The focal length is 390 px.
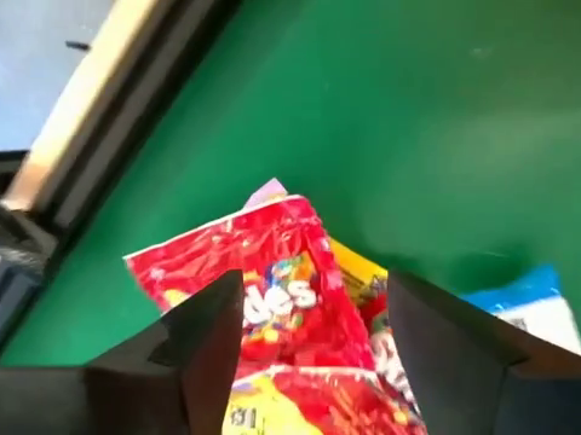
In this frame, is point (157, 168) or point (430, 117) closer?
point (430, 117)

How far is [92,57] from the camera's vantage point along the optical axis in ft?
0.524

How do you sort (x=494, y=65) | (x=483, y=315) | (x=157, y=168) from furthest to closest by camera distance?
(x=157, y=168), (x=494, y=65), (x=483, y=315)

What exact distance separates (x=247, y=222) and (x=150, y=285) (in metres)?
0.049

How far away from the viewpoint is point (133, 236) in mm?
177

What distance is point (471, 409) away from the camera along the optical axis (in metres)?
0.068

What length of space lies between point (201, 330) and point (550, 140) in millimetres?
133

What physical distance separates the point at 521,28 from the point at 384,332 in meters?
0.115

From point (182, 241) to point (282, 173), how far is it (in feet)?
0.154

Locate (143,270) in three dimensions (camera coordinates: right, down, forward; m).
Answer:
(-0.057, 0.020, 0.151)

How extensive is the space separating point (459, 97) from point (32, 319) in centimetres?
22.4

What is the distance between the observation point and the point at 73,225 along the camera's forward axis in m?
0.170

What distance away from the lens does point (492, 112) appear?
13.8 centimetres

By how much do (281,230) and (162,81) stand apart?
73mm

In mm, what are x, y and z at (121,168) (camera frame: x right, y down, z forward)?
(-72, -21, 166)

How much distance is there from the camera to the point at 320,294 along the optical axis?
137mm

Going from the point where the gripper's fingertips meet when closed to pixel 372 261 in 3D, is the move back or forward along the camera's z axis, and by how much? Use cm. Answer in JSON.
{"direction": "forward", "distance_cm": 4.7}

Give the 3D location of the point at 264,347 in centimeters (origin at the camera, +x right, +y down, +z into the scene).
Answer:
(-1.0, 4.9, 14.7)

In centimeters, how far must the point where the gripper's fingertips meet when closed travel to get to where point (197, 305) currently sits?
4.0

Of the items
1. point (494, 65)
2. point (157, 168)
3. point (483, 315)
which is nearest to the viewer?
point (483, 315)

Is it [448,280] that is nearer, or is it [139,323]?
[448,280]

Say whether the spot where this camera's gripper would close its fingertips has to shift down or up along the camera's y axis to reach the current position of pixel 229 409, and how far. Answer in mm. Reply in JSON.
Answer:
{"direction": "down", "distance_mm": 68}

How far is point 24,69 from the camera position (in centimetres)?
18.8

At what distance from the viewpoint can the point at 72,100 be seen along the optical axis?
0.163 metres

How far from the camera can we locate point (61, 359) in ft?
0.658

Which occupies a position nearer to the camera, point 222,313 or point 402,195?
point 222,313

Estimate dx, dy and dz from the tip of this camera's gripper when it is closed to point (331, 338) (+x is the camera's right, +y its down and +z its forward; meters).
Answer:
(0.006, 0.024, 0.032)
